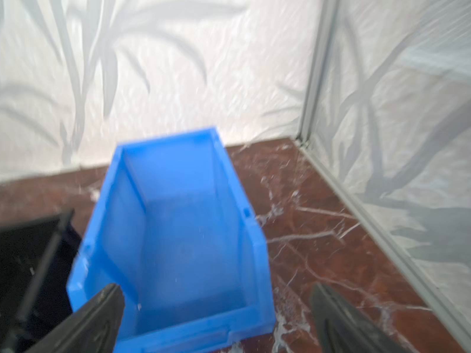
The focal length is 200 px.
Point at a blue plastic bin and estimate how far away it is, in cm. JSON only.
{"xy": [174, 240], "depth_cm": 29.8}
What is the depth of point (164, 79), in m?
0.425
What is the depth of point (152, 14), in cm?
36.1
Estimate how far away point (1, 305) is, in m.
0.246
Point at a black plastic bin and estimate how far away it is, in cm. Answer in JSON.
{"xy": [3, 293], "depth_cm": 25.1}
